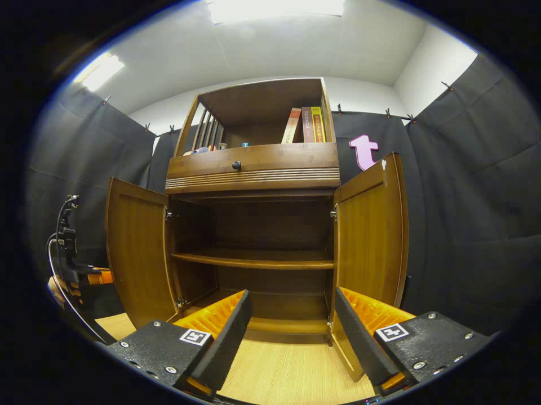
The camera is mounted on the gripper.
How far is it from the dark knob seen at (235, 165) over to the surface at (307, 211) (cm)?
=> Roughly 51.2 cm in a straight line.
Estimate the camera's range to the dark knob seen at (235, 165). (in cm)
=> Approximately 52.8 cm.
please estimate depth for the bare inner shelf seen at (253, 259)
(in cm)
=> 58.4 cm.
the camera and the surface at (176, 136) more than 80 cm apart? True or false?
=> True.
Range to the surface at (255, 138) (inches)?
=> Estimated at 41.3 in.
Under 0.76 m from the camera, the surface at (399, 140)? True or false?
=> False.
